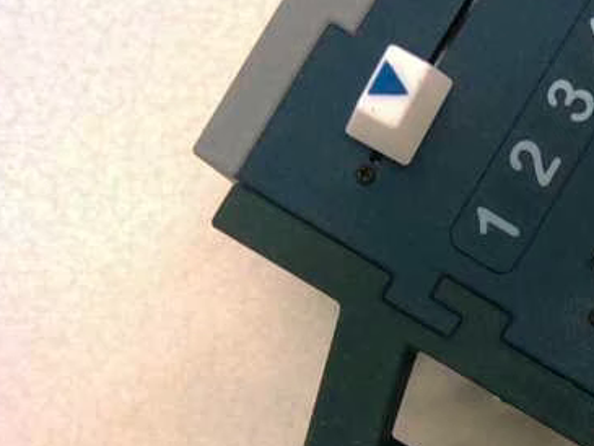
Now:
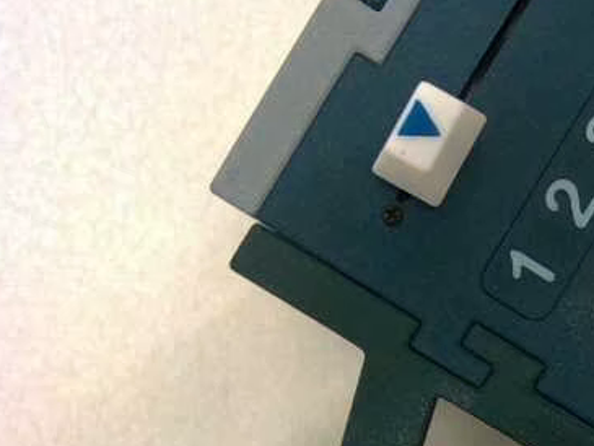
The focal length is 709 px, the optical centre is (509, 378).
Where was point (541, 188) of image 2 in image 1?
[505, 148]
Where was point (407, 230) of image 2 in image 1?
[379, 188]
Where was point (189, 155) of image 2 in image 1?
[178, 130]
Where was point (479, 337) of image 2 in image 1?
[449, 290]
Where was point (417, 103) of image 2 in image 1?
[386, 64]
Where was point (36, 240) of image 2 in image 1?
[34, 220]
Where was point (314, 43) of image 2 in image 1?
[295, 14]
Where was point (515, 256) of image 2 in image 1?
[482, 213]
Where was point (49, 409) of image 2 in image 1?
[44, 383]
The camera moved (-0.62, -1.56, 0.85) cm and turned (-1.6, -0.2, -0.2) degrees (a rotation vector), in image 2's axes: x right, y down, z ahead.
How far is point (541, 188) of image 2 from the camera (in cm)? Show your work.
Match in image 1: (505, 148)
Lens distortion: small
Corrected for the turn = (505, 148) rotated by (1.6, 0.2, 0.2) degrees = (508, 126)
Disparity in y = 126 − 188 = -62 px
Pixels from centre = 126 − 378 = -252 px
Depth = (focal length × move down − pixels from centre × move ahead) / disparity = (709 × (-1.56) − (-252) × 0.85) / (-62) = (-1106.04 − (-214.2)) / (-62) = -891.84 / (-62) = 14.4 cm
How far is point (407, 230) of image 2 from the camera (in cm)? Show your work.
Match in image 1: (379, 188)
Lens distortion: small
Corrected for the turn = (379, 188) rotated by (1.6, 0.2, 0.2) degrees = (381, 166)
Disparity in y = 166 − 230 = -64 px
Pixels from centre = 166 − 378 = -212 px
Depth = (focal length × move down − pixels from centre × move ahead) / disparity = (709 × (-1.56) − (-212) × 0.85) / (-64) = (-1106.04 − (-180.2)) / (-64) = -925.84 / (-64) = 14.5 cm
